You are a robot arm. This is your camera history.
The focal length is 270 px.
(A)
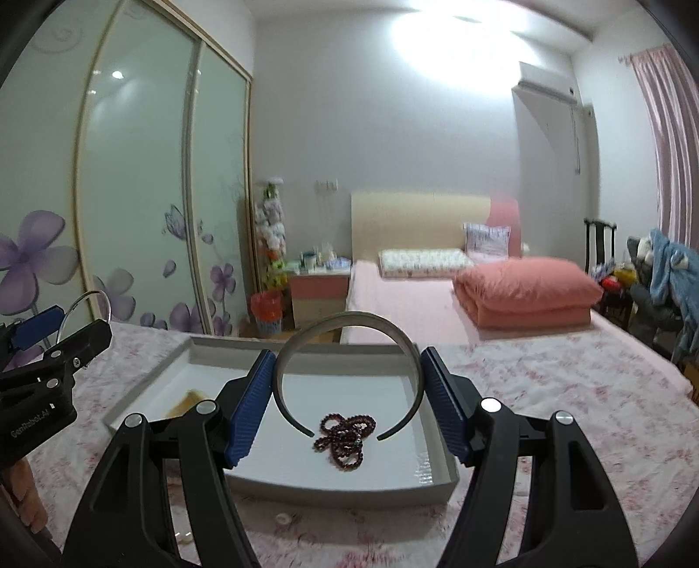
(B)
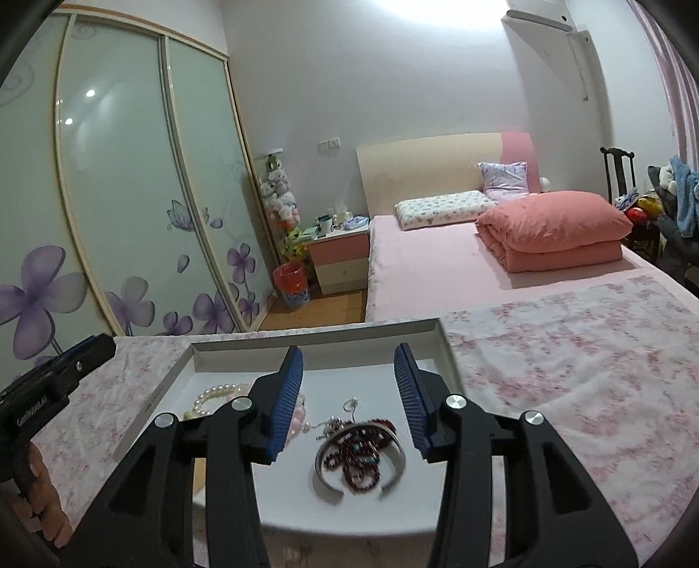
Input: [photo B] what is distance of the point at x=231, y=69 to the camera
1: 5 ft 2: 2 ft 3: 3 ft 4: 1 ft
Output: 1
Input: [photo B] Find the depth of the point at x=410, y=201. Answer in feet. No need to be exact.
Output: 6 ft
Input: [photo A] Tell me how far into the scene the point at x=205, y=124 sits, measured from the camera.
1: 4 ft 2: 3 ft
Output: 1
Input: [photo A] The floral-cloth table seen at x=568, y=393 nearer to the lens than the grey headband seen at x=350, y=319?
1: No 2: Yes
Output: 1
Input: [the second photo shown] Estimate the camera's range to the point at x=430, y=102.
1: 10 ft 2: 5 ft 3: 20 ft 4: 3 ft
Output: 2
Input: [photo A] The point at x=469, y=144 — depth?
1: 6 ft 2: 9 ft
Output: 1
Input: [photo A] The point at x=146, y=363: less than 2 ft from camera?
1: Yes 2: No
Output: 1
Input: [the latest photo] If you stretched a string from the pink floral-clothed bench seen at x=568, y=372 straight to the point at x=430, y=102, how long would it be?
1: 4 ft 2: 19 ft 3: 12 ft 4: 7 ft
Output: 4
